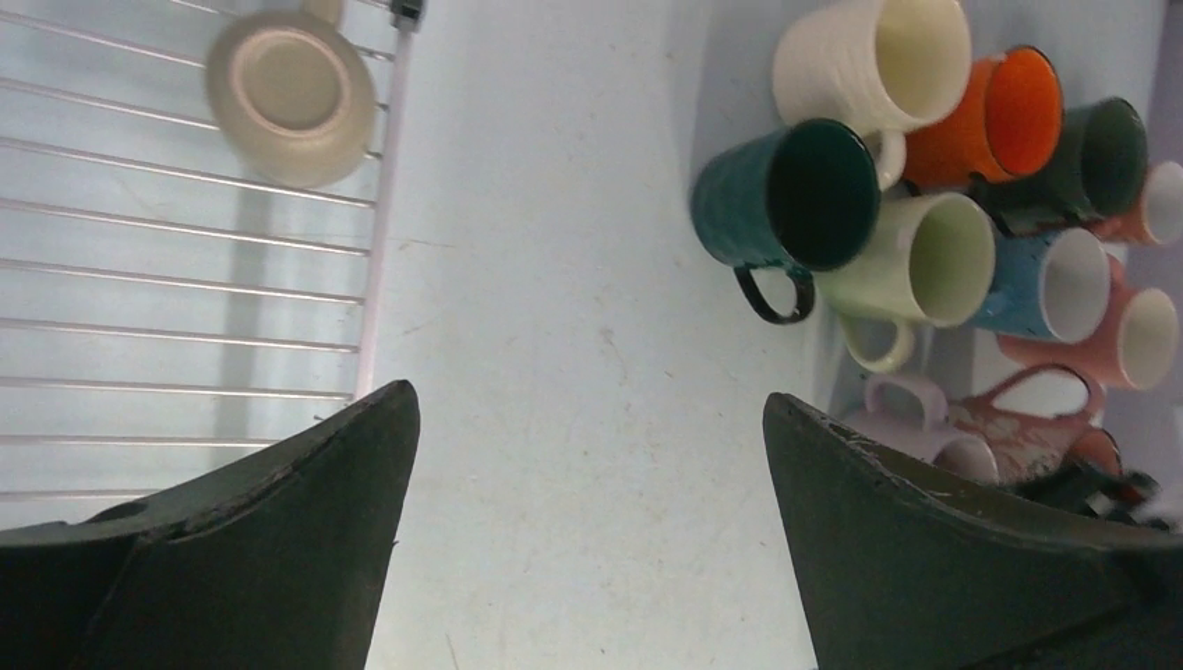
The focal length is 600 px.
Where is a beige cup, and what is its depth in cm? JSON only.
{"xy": [289, 84], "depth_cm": 22.4}
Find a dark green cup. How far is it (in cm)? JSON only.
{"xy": [786, 191], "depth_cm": 41.3}
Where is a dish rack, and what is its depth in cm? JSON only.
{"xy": [190, 275], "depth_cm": 29.8}
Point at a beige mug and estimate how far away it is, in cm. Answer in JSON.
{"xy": [880, 279], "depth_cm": 39.7}
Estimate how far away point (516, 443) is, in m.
0.38
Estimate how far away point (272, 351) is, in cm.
31.6
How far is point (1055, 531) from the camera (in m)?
0.06
